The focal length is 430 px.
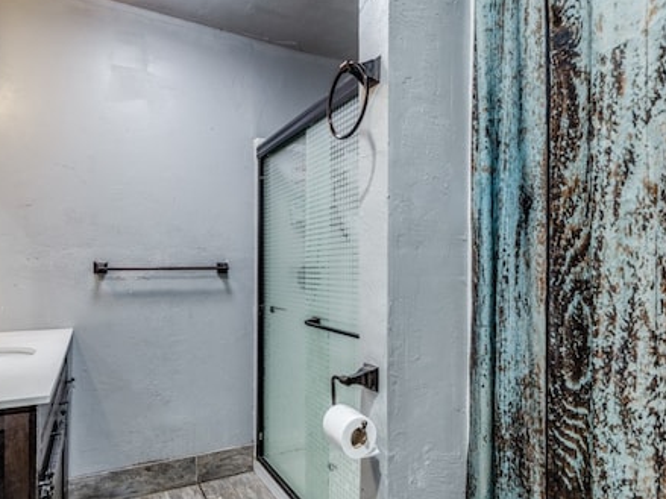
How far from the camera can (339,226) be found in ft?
5.43

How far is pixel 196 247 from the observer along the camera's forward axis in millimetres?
2338

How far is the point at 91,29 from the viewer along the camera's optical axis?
6.99ft

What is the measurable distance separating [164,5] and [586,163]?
2.25m

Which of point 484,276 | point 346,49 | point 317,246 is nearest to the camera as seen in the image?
point 484,276

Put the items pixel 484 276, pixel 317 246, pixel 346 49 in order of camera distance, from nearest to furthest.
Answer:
pixel 484 276
pixel 317 246
pixel 346 49

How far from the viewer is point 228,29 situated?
7.97 feet

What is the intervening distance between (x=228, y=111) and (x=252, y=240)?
740 millimetres

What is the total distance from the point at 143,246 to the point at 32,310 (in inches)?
22.6

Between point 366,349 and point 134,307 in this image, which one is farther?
point 134,307

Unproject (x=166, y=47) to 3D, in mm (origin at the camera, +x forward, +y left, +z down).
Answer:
(2305, 893, -1071)

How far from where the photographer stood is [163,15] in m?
2.30

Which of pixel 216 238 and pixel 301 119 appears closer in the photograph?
pixel 301 119

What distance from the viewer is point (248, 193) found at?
2.48 m

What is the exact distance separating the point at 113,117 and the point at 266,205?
0.89m

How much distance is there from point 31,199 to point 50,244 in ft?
0.74

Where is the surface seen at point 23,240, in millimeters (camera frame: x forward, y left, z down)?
(1962, 1449, -41)

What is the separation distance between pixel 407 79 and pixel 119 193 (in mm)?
1759

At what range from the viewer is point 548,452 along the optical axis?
0.76m

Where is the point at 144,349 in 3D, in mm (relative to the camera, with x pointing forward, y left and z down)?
(2188, 983, 524)

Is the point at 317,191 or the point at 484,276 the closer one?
the point at 484,276

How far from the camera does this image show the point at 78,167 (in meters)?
2.08

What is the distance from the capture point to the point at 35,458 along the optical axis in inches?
39.2
